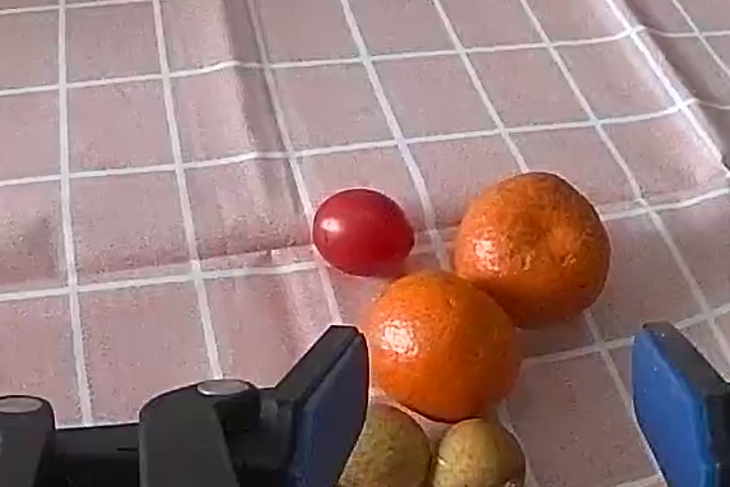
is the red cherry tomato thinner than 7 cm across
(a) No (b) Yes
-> b
